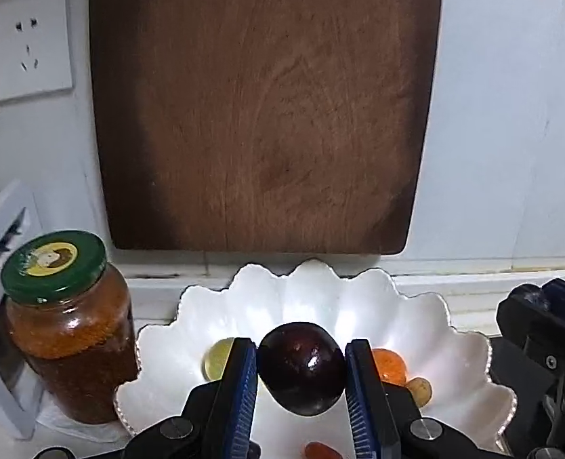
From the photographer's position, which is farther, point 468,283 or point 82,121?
point 468,283

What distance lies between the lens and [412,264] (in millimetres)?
418

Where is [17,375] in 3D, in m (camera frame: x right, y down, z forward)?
(-0.228, 0.121, 0.288)

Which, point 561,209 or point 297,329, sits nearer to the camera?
point 297,329

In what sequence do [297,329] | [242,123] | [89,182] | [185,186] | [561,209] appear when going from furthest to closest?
[561,209], [89,182], [185,186], [242,123], [297,329]

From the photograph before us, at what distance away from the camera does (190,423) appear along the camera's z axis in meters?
0.079

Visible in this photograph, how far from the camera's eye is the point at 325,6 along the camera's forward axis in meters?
0.268

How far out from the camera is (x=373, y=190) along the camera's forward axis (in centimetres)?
33.7

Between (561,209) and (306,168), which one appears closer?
(306,168)

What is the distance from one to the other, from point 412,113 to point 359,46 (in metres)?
0.067

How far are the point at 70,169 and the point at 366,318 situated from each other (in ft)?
1.027

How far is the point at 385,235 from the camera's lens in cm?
35.7

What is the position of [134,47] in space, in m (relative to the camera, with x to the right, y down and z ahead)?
(-0.111, -0.136, 0.277)

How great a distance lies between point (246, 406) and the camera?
0.097 meters

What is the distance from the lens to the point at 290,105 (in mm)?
304

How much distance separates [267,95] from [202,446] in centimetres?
26.7

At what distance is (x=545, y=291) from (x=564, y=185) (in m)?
0.303

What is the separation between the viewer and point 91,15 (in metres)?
0.262

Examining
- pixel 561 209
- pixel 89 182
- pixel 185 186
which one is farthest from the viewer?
pixel 561 209

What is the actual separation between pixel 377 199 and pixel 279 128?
3.97 inches

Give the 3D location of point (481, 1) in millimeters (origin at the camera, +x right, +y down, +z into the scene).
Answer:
(166, -196, 286)

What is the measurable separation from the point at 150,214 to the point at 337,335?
205 mm

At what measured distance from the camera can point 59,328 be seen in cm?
24.5
